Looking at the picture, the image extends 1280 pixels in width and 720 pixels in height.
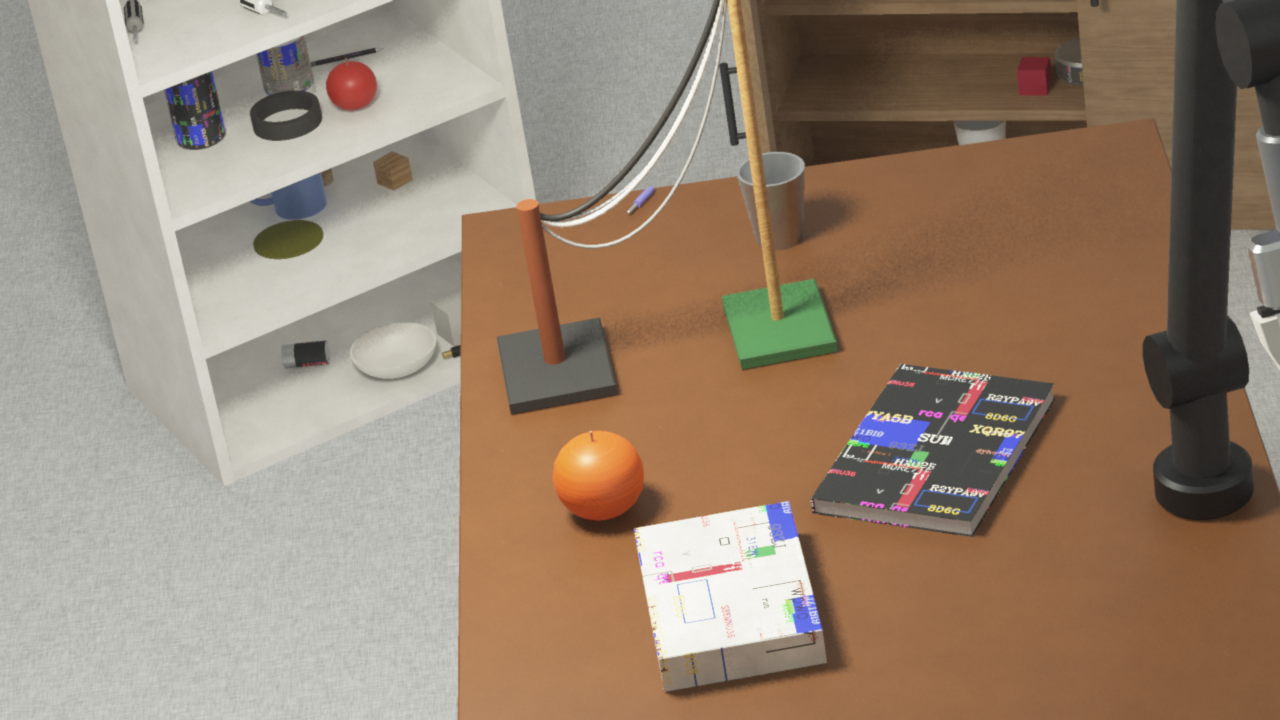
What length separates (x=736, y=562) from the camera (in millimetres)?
3088

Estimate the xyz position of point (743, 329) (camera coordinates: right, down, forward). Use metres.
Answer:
(0.099, -0.029, 3.443)

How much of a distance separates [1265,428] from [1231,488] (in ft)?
4.75

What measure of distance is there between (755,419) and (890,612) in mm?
339

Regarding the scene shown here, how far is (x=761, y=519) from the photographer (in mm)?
3136

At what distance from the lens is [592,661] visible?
10.029 feet

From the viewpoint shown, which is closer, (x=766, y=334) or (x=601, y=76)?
(x=766, y=334)

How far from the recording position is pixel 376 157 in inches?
196.62

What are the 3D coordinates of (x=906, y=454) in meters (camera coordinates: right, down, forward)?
(0.240, 0.085, 3.223)

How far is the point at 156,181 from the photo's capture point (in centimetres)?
448.6

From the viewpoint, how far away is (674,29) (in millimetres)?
5656

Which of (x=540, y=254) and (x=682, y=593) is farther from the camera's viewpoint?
(x=540, y=254)

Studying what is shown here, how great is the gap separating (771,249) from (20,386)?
6.217ft

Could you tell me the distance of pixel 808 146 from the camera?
5.19 metres

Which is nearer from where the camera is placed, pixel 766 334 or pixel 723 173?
pixel 766 334

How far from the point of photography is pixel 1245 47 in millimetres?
2586

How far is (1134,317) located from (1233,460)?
0.31 meters
